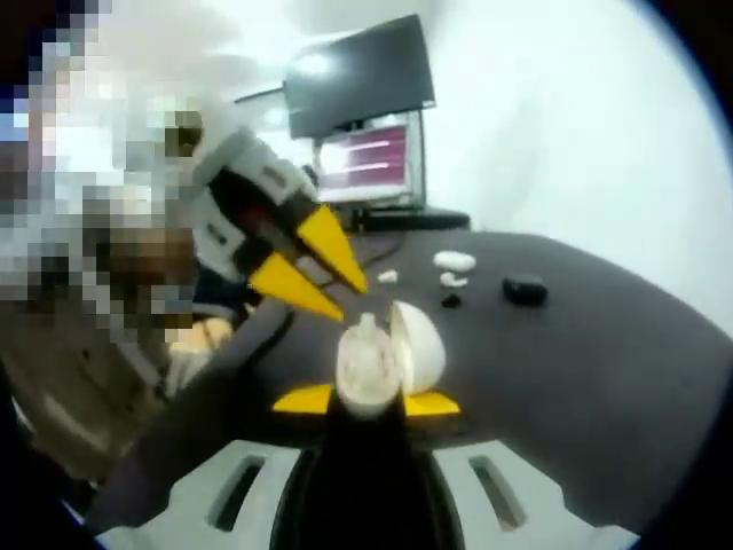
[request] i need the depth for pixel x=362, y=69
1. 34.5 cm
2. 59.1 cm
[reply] 2
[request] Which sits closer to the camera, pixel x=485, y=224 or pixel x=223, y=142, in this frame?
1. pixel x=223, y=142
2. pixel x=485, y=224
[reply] 1
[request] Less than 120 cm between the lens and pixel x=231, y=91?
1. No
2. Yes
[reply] 1
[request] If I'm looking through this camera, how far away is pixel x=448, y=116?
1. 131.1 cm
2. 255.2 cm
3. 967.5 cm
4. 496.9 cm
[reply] 1
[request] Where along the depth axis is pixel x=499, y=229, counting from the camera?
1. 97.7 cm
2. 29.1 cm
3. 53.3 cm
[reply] 1
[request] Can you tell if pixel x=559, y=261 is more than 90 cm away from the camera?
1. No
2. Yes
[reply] 1
